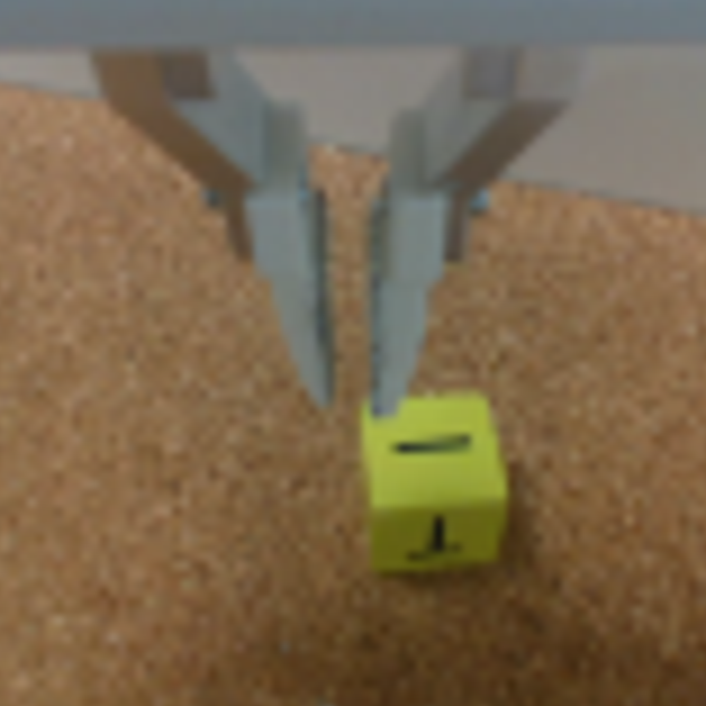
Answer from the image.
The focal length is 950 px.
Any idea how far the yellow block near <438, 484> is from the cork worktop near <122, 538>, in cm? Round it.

9 cm

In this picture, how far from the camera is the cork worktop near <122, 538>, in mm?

261 mm

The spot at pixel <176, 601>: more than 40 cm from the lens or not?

no

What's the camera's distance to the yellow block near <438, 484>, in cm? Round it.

23 cm

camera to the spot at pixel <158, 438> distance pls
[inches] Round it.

11 in

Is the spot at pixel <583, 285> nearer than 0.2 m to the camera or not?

no

